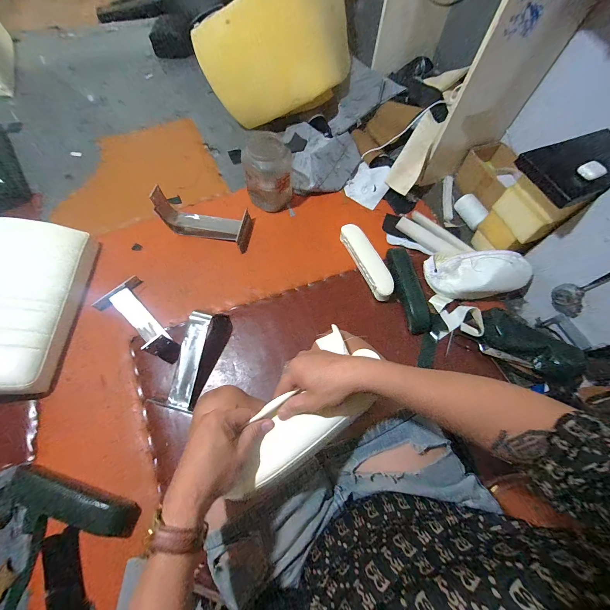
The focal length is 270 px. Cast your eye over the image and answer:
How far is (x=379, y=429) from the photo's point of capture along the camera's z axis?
0.431 m

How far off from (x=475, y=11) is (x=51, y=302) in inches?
66.31

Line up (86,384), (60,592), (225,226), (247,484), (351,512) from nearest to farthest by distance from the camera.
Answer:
(247,484), (351,512), (60,592), (86,384), (225,226)

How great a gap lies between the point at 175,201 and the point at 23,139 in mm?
796

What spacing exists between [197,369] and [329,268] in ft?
1.715

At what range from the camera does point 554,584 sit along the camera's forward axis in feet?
0.629

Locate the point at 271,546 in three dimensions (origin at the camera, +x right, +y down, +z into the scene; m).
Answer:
(-0.046, 0.338, 0.377)

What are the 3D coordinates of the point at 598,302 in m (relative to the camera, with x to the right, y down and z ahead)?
(0.794, -0.008, 0.730)

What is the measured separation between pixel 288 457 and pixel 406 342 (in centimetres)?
56.0

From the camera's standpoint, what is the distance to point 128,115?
1.233 meters

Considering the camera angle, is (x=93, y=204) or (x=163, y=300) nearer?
(x=163, y=300)

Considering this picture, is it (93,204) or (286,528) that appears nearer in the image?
(286,528)

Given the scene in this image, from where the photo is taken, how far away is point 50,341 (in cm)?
74.2

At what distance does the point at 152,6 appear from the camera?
1723 millimetres

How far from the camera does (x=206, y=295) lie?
879mm

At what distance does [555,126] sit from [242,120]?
1.214 metres

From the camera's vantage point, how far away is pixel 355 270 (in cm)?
91.6

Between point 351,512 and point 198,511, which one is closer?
point 198,511

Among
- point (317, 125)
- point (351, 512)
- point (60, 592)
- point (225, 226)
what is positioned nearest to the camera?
point (351, 512)

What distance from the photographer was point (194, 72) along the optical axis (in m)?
1.360

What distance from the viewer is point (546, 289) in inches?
32.16

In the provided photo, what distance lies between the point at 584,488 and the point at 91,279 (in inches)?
44.49

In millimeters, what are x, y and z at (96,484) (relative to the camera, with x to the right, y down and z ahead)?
(-496, 426, 641)
